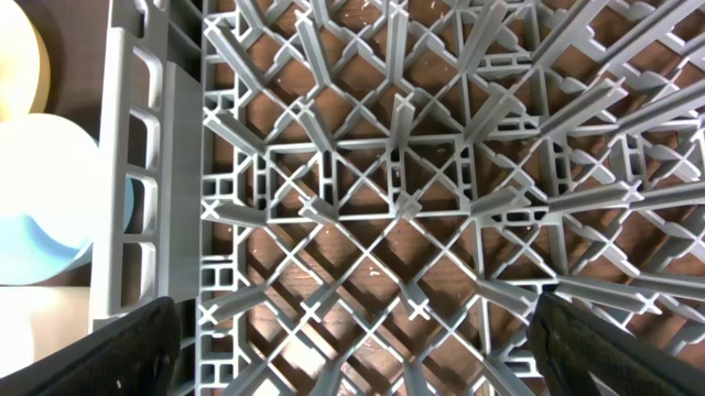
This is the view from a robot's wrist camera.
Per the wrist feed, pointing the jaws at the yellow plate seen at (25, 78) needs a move up.
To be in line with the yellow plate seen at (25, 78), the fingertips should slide 281 millimetres to the left.
